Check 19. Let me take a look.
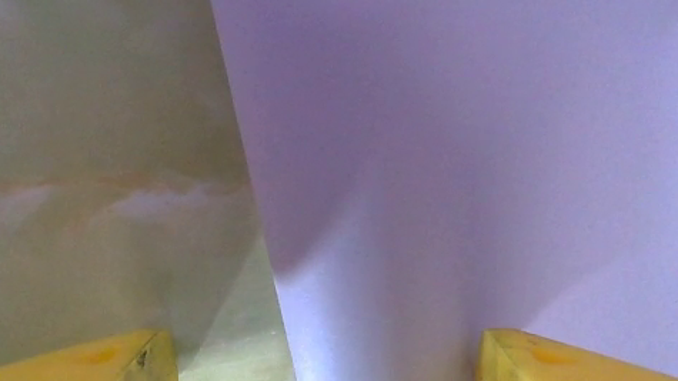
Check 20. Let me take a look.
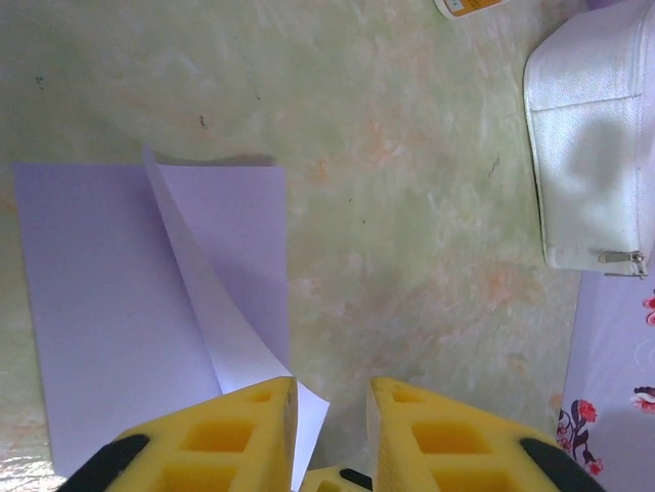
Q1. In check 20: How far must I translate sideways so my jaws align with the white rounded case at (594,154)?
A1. 0.243 m right.

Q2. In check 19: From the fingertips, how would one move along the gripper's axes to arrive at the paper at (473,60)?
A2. 0.024 m right, 0.040 m up, 0.017 m forward.

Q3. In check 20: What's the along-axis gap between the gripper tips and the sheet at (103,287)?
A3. About 0.042 m.

